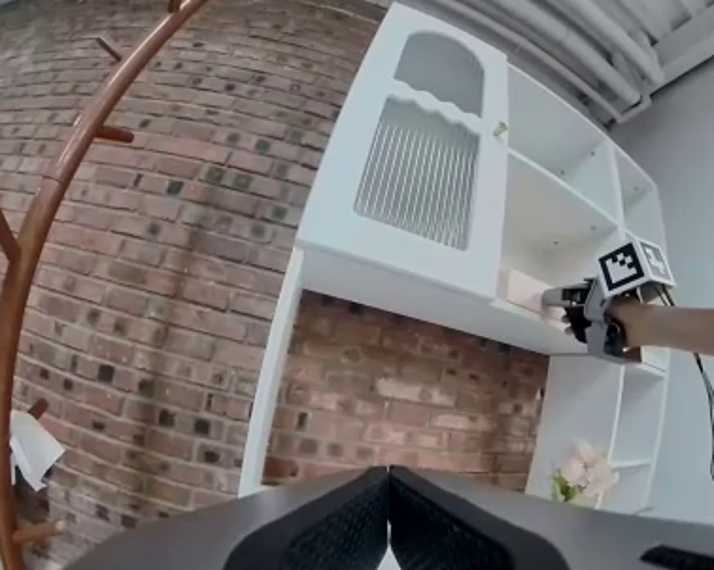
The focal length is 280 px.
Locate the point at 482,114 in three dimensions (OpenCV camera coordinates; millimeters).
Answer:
(233, -336, 487)

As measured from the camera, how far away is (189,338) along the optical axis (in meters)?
0.599

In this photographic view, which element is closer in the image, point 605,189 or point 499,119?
point 499,119

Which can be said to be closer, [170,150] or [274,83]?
[170,150]

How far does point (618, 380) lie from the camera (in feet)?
1.512

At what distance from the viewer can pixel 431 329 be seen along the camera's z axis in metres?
0.716

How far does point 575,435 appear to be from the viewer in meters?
0.515

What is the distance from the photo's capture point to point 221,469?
0.547 metres

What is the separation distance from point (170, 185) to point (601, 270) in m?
0.902

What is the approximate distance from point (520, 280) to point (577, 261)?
1.323 feet

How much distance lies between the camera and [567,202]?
22.03 inches

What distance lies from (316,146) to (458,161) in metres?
0.456

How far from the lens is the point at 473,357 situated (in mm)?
726

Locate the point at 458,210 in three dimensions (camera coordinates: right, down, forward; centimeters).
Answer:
(15.5, -12.0, 42.8)

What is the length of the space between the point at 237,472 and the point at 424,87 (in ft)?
2.918

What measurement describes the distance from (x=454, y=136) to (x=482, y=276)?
25.5 centimetres

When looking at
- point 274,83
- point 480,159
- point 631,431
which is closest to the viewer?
point 480,159

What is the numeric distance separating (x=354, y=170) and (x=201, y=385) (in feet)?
1.803

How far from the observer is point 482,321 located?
0.538m

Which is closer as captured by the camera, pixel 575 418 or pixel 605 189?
pixel 575 418

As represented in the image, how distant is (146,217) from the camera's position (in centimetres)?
63.3

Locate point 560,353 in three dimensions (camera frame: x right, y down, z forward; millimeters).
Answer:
(551, 177, 650)

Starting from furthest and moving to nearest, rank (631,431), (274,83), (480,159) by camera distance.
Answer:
(274,83) > (631,431) > (480,159)
